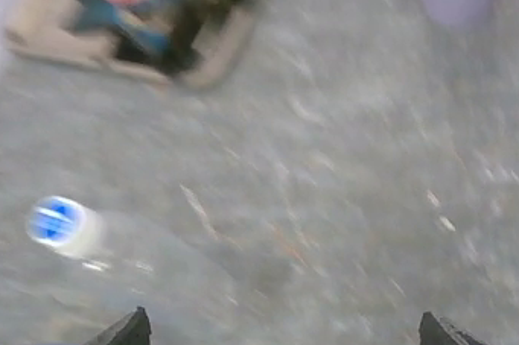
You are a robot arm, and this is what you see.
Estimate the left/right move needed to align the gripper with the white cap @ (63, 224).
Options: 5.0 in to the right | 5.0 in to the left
5.0 in to the left
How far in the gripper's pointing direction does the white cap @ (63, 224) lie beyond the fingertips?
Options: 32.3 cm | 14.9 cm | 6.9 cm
14.9 cm
